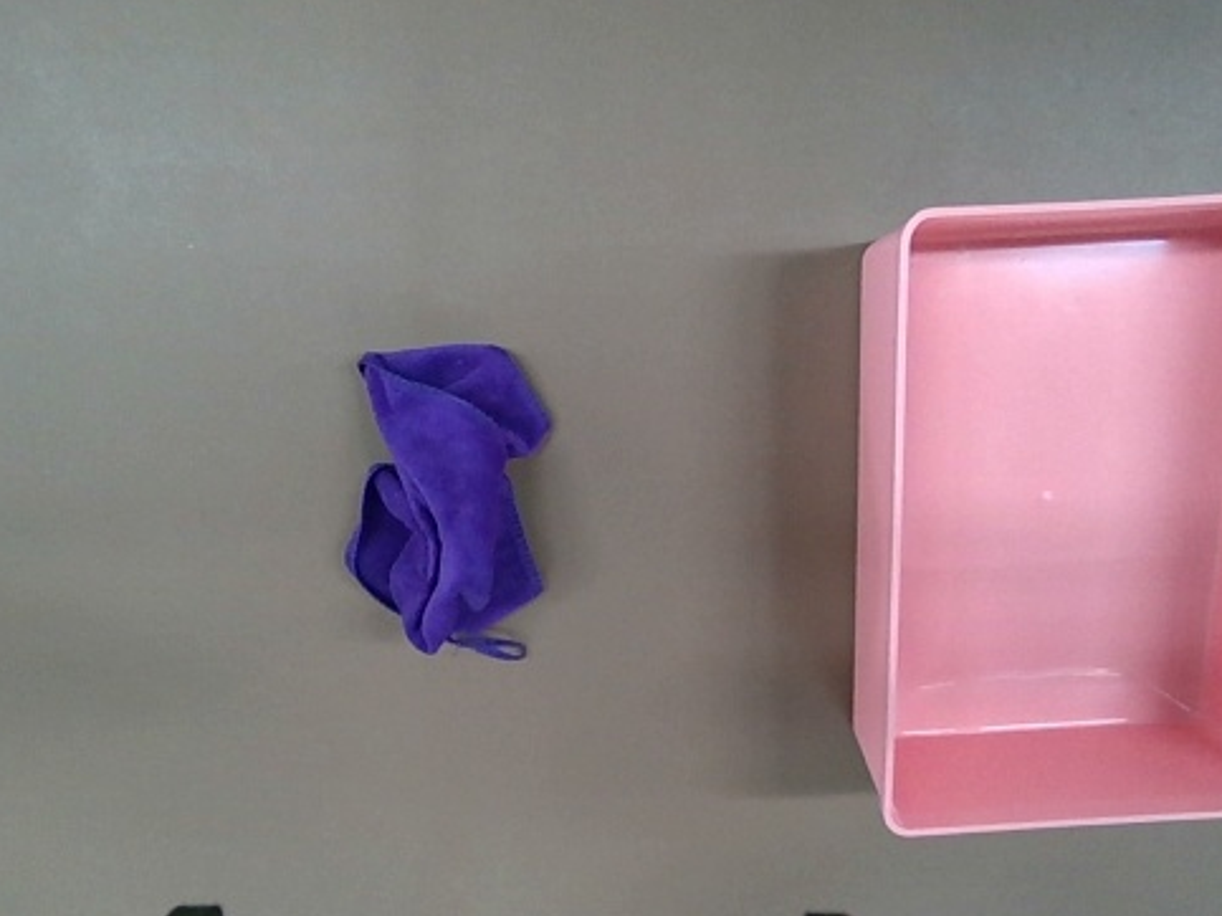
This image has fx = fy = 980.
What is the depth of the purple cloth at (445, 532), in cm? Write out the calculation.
Actual size: about 17.0 cm
Endpoints: (439, 650), (457, 344)
Size in the image = sqrt((457 - 439)^2 + (650 - 344)^2) = 307 px
Depth = focal length * actual size / size in the image = 980 * 17.0 / 307 = 54.3 cm
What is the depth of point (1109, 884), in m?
0.652
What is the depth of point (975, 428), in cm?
56.8
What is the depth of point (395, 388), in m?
0.531
